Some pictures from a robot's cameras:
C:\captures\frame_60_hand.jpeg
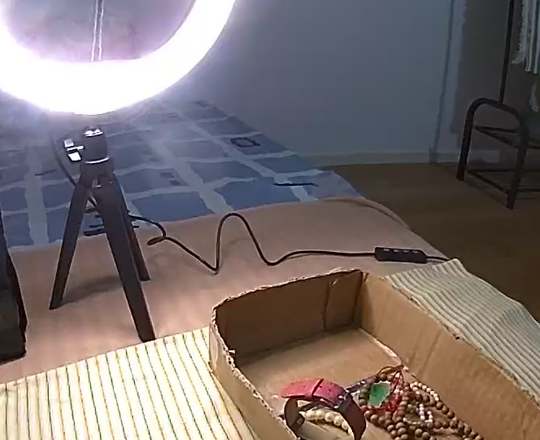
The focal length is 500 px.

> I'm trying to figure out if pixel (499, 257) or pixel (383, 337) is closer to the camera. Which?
Between pixel (499, 257) and pixel (383, 337), the one that comes first in depth is pixel (383, 337).
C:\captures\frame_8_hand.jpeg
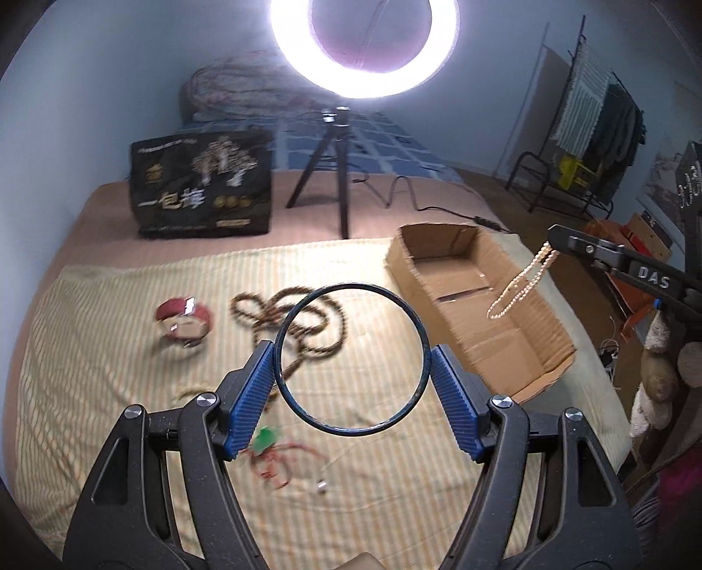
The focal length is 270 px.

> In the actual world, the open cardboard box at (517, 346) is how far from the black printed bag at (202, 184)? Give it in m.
A string stretched from the open cardboard box at (517, 346) to the black printed bag at (202, 184) would measure 0.50 meters.
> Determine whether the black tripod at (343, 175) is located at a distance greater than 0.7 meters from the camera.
nope
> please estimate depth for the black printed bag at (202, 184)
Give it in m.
The camera is separated from the black printed bag at (202, 184) by 0.34 meters.
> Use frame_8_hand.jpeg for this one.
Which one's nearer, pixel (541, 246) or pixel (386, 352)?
When pixel (541, 246) and pixel (386, 352) are compared by distance to the camera, the closer is pixel (386, 352).
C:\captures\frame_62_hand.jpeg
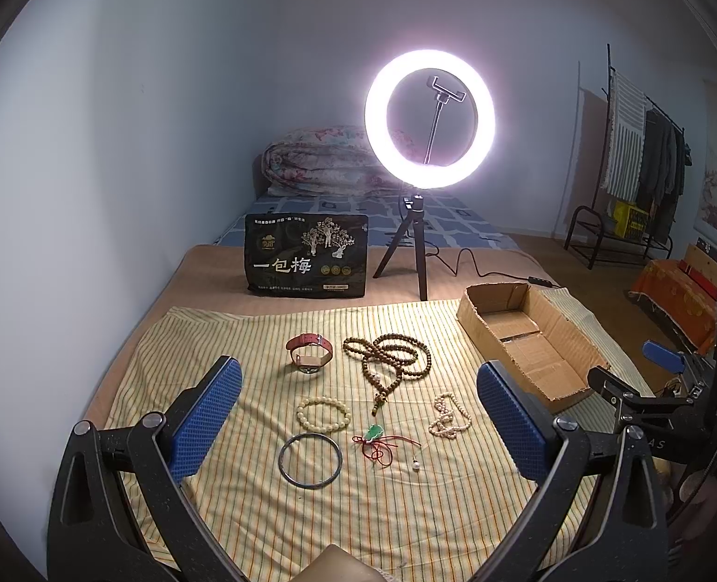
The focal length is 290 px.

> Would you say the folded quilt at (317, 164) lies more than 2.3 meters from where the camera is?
nope
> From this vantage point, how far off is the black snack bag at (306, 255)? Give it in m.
The range from the camera to the black snack bag at (306, 255) is 0.53 meters.
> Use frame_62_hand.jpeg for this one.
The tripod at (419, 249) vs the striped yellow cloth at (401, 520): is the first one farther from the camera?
yep
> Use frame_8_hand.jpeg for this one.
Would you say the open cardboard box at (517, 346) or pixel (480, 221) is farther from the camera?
Of the open cardboard box at (517, 346) and pixel (480, 221), the one with the larger depth is pixel (480, 221).
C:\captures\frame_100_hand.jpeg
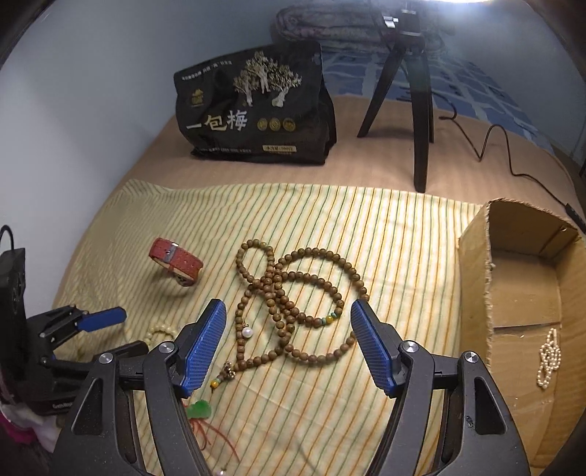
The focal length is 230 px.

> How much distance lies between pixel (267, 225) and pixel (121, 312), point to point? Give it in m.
distance from pixel (267, 225) to pixel (121, 312) is roughly 0.19 meters
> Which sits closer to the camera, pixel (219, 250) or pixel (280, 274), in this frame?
From the camera's viewpoint, the closer of pixel (219, 250) and pixel (280, 274) is pixel (280, 274).
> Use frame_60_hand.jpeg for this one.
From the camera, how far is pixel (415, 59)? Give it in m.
The camera depth at pixel (415, 59) is 2.06 meters.
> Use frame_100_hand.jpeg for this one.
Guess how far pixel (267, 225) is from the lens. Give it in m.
The camera is separated from pixel (267, 225) by 0.23 meters.
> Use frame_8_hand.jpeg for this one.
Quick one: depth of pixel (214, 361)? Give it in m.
Pixel (214, 361) lies at roughly 0.24 meters from the camera.
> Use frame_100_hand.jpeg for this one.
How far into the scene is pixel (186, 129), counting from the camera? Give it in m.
The camera depth at pixel (186, 129) is 0.30 meters.
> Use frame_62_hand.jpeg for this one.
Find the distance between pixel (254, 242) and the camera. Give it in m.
Pixel (254, 242) appears at a camera distance of 0.51 meters.
